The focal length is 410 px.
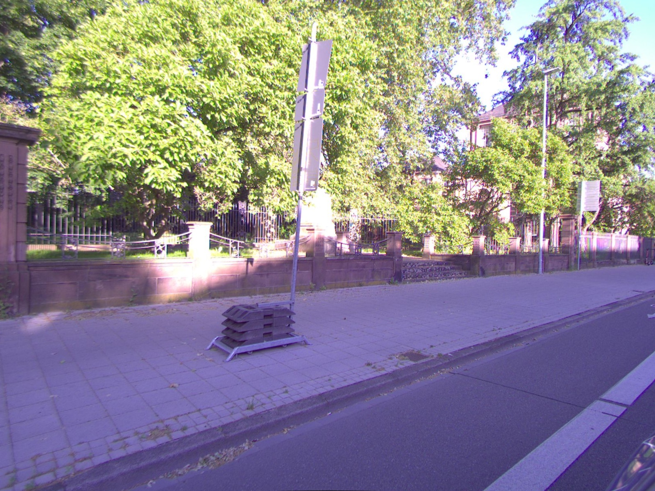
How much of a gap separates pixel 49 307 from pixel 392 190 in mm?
37246

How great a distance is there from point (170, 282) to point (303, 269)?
3140 mm

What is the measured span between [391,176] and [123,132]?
30.4 m

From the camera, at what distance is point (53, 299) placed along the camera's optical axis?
6.45 meters

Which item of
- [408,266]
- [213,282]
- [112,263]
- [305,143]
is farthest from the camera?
[408,266]

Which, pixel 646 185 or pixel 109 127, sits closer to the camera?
pixel 109 127

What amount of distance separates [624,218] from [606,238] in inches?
636

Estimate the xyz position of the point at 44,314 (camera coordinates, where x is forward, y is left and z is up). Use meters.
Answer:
(6.19, 4.29, -1.00)

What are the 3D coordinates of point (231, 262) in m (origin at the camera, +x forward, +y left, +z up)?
(8.39, 1.98, -0.33)

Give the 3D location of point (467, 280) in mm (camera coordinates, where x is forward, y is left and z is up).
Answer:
(13020, -4490, -1082)

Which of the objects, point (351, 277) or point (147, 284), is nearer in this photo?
point (147, 284)

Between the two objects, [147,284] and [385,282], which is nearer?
[147,284]

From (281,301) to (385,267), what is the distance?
4.40 metres

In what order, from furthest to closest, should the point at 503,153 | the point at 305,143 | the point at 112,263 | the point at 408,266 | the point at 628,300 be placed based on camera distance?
the point at 503,153
the point at 408,266
the point at 628,300
the point at 112,263
the point at 305,143

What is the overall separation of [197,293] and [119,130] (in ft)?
10.9

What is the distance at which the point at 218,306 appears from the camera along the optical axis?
7248 mm

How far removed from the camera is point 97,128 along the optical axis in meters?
5.52

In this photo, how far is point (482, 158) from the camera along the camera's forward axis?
1811 centimetres

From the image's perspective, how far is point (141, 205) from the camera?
32.1 ft

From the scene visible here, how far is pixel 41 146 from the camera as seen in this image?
5866 millimetres

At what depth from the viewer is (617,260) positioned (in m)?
25.7

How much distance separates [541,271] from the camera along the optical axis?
17546mm

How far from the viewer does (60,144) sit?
5.98 m
